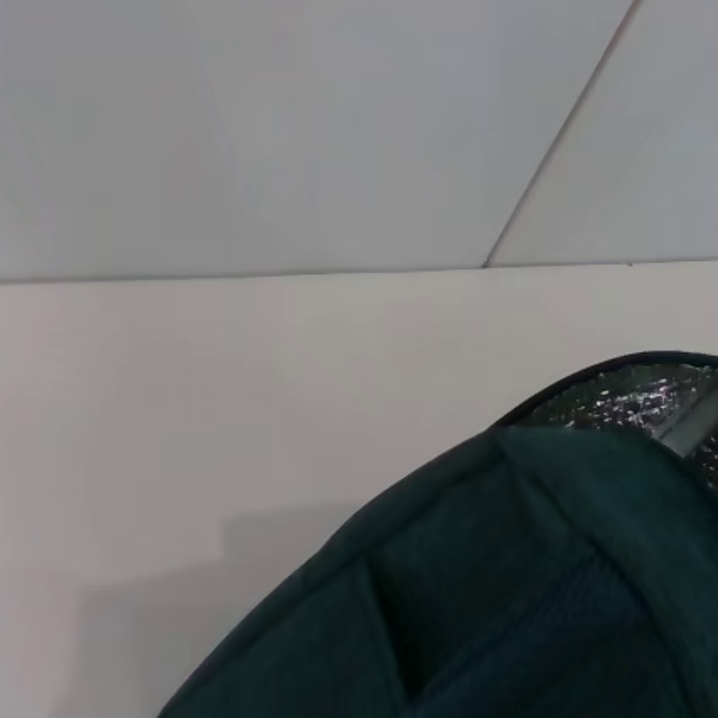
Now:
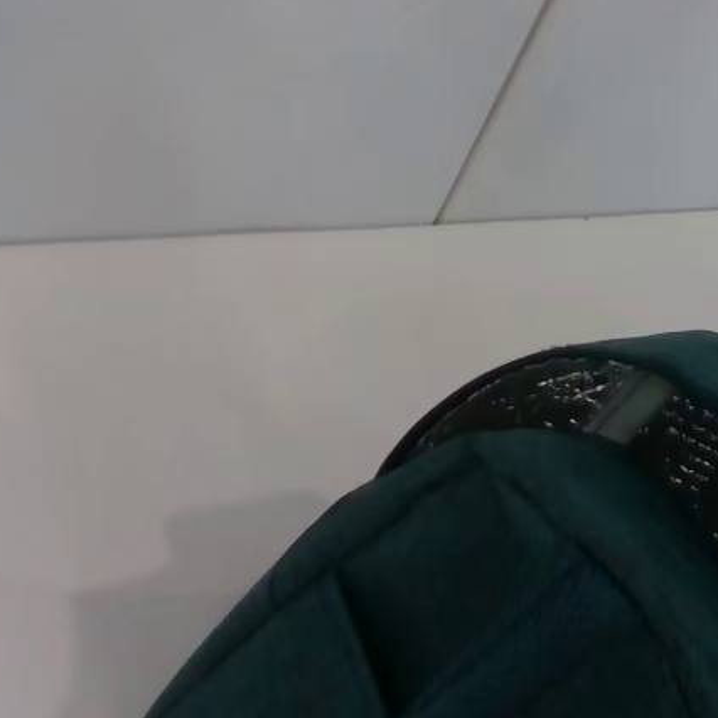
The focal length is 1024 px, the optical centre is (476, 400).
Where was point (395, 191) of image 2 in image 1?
[447, 236]
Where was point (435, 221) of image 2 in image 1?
[484, 265]
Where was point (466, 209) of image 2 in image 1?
[514, 254]
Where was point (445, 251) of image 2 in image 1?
[493, 294]
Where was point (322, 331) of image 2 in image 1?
[373, 369]
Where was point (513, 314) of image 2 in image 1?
[557, 357]
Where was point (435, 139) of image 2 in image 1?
[488, 187]
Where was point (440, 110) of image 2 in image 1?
[494, 161]
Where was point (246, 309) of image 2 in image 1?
[302, 347]
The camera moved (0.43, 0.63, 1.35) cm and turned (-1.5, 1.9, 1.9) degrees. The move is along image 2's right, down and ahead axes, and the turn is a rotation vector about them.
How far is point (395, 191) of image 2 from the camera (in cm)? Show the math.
In image 1: (447, 236)
Lens distortion: small
Without the rotation = (447, 236) rotated by (1.5, -1.9, -1.9) degrees = (407, 210)
Shift in y = 210 − 191 = 19 px
Pixels from centre = 210 − 400 = -190 px
Depth = (focal length × move down − pixels from centre × move ahead) / shift = (1024 × 0.63 − (-190) × 1.35) / 19 = (645.12 − (-256.5)) / 19 = 901.62 / 19 = 47.5 cm
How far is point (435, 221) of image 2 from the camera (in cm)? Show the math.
In image 1: (484, 265)
Lens distortion: small
Without the rotation = (484, 265) rotated by (1.5, -1.9, -1.9) degrees = (445, 238)
Shift in y = 238 − 221 = 17 px
Pixels from centre = 238 − 400 = -162 px
Depth = (focal length × move down − pixels from centre × move ahead) / shift = (1024 × 0.63 − (-162) × 1.35) / 17 = (645.12 − (-218.7)) / 17 = 863.82 / 17 = 50.8 cm
